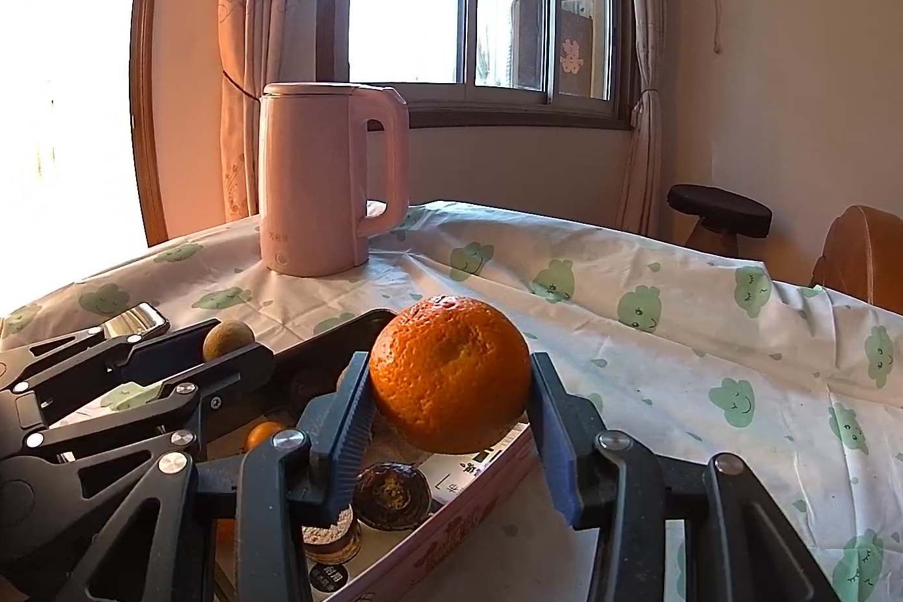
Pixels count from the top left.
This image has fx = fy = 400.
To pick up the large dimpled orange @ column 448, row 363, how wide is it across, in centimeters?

It measures about 4.2 centimeters.

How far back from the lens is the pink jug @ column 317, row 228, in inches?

Approximately 16.7 inches.

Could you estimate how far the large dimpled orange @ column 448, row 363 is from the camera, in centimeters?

About 9.6 centimeters from the camera.

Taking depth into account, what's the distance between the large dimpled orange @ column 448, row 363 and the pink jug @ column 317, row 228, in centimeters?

approx 36.4 centimeters

